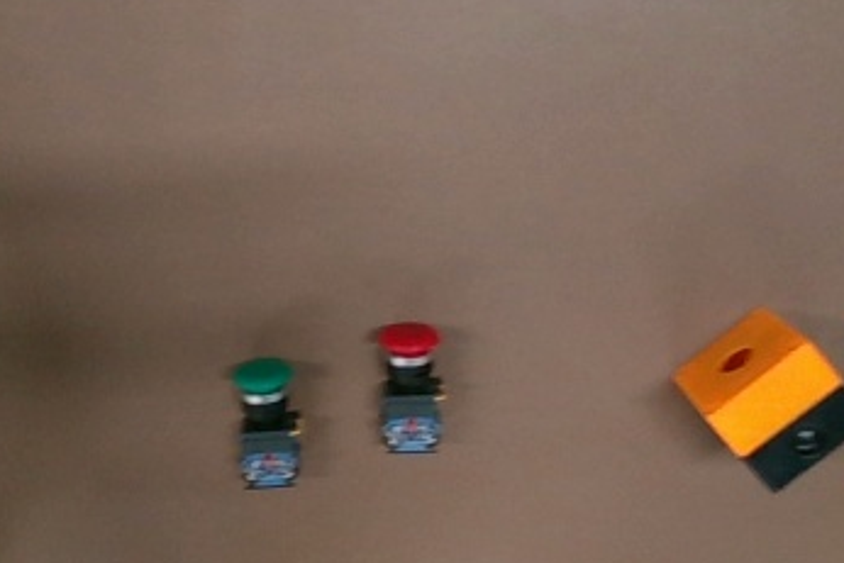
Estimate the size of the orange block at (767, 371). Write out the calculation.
Real size ≈ 7.2 cm
Edges: (706, 419), (808, 340)
Size in pixels = √((808 − 706)² + (419 − 340)²) = 129 px
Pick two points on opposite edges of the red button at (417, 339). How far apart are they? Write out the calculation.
Real size ≈ 3.7 cm
Edges: (379, 339), (440, 339)
Size in pixels = 440 − 379 = 61 px
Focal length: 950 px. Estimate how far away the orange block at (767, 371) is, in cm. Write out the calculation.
Depth = focal length × real size ÷ size in pixels = 950 × 7.2 ÷ 129 = 53.0 cm
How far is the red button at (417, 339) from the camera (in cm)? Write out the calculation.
Depth = focal length × real size ÷ size in pixels = 950 × 3.7 ÷ 61 = 57.6 cm
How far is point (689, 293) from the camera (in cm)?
59.8
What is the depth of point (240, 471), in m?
0.63
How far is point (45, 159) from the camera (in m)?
0.58
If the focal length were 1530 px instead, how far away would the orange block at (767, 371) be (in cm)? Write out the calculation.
Depth = focal length × real size ÷ size in pixels = 1530 × 7.2 ÷ 129 = 85.4 cm
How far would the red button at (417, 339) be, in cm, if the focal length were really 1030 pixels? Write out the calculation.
Depth = focal length × real size ÷ size in pixels = 1030 × 3.7 ÷ 61 = 62.5 cm
